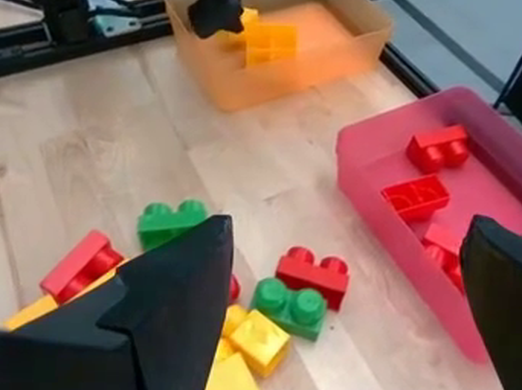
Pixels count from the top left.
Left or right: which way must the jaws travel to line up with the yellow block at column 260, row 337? Left.
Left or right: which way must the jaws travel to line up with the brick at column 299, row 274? Left.
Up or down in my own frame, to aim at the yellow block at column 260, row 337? Down.
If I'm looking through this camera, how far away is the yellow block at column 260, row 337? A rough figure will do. 391mm.
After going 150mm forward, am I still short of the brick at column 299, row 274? Yes.
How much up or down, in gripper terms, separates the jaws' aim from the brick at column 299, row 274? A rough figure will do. Down by 198mm.
